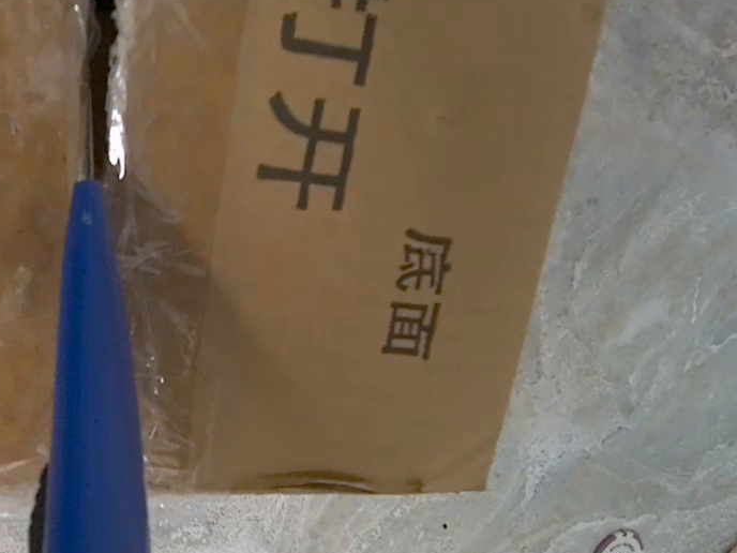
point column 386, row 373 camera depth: 0.171 metres
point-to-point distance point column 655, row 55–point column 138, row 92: 0.387 metres
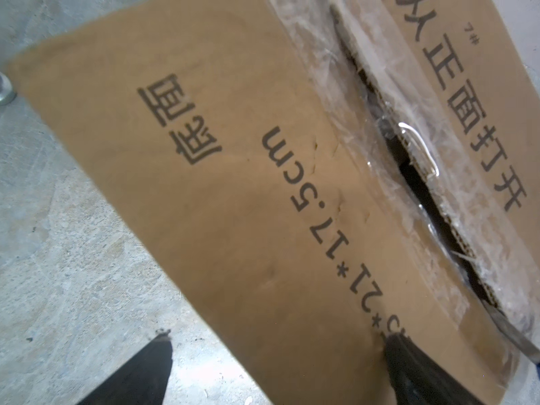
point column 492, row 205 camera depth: 0.114 metres
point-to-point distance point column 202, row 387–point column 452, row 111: 0.296 metres
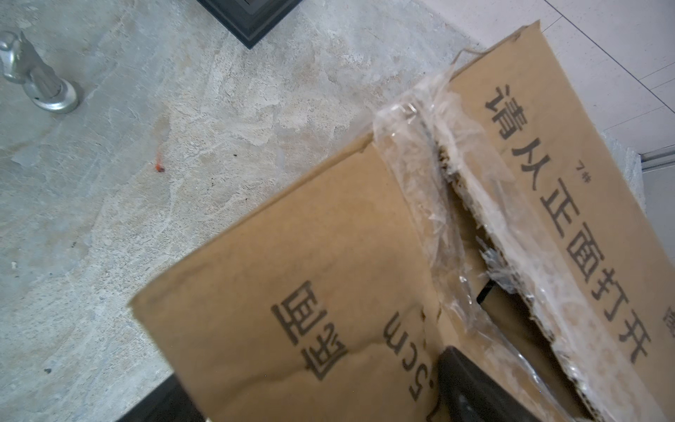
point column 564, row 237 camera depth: 0.107 metres
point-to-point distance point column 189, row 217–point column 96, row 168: 0.081 metres
